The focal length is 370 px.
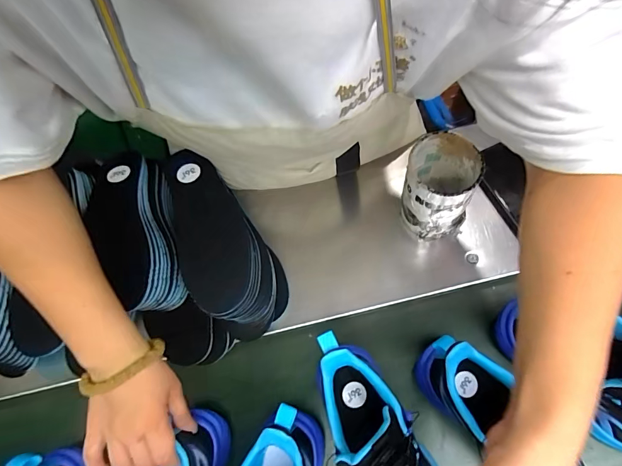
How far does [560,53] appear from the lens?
0.19 meters

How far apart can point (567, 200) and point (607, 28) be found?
0.317 ft

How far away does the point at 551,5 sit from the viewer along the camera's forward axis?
179 mm

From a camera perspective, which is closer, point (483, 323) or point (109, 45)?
point (109, 45)

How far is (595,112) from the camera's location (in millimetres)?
195

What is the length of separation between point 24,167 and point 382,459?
34.7 centimetres

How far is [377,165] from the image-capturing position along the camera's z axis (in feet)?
1.76

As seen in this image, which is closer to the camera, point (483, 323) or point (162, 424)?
point (162, 424)

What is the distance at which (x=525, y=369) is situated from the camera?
0.21m

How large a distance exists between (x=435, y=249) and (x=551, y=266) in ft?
1.09

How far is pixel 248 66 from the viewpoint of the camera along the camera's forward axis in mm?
231

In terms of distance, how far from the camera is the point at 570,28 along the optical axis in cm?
18.4

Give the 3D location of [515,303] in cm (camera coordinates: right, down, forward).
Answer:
(24.1, 8.3, 41.0)

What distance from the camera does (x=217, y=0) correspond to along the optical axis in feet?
0.65

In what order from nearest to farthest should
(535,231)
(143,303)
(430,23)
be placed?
(430,23)
(535,231)
(143,303)

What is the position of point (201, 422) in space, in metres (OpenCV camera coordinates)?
(-0.114, 0.203, 0.411)

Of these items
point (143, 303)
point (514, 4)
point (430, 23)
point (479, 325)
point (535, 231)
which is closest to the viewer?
point (514, 4)

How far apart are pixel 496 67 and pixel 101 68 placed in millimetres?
247

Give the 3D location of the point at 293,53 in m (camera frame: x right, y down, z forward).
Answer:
(-0.009, -0.108, 0.225)

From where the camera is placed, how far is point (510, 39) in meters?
0.20

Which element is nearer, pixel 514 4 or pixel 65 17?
pixel 514 4

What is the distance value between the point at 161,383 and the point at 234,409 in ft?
0.41

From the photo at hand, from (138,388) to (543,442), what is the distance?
0.33 metres
